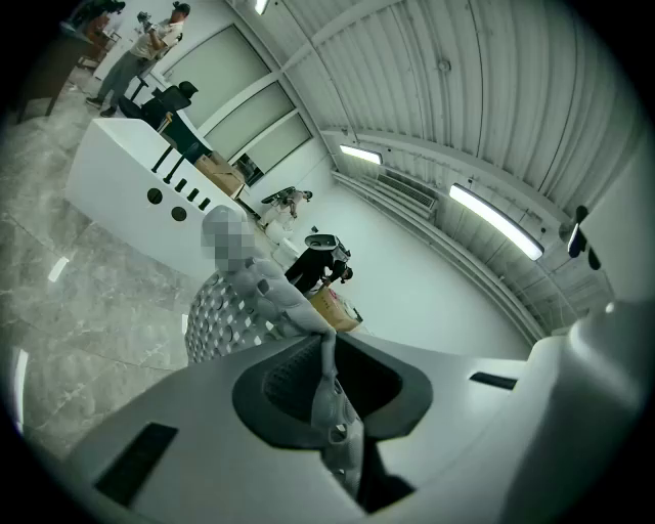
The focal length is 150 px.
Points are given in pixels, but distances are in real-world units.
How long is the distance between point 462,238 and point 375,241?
5.329ft

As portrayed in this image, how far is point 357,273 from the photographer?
2957 millimetres

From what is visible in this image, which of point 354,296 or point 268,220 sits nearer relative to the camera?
point 354,296

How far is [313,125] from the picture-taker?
122.98 inches

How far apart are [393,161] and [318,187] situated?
2.49 metres

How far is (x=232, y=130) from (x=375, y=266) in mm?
4211

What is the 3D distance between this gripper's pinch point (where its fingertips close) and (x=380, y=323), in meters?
2.66

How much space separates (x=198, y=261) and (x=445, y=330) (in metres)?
3.18

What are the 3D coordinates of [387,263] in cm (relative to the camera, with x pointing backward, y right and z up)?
(-278.8, 111.9, -6.3)

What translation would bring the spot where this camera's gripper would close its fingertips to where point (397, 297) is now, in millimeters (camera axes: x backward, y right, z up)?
(-2359, 1185, -582)

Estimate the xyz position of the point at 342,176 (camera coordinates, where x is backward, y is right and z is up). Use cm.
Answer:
(-377.3, 38.6, 220.9)

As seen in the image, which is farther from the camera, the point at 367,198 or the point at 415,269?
the point at 367,198

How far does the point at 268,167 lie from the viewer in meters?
3.39

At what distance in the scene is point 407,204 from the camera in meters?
2.48

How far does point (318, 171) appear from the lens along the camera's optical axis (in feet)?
13.14

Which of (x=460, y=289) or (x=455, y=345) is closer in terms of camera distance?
(x=455, y=345)

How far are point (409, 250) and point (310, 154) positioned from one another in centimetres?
340.2

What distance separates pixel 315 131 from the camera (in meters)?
3.25

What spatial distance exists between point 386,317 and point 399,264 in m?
0.99

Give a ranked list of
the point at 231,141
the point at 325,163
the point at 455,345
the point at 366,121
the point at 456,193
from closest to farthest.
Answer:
1. the point at 456,193
2. the point at 455,345
3. the point at 366,121
4. the point at 231,141
5. the point at 325,163

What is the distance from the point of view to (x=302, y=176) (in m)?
3.89

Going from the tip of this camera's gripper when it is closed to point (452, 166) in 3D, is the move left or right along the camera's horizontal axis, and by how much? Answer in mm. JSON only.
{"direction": "right", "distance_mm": 1481}

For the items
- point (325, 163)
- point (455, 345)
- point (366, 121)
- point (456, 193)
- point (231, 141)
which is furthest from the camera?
point (325, 163)

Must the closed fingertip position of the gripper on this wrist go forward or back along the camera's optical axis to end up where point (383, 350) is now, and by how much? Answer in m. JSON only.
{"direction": "back", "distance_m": 0.035}

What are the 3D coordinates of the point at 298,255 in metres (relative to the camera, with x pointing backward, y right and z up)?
(-3.179, -0.612, 0.101)

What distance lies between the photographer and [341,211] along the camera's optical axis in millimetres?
3845

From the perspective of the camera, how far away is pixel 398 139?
5.576 feet
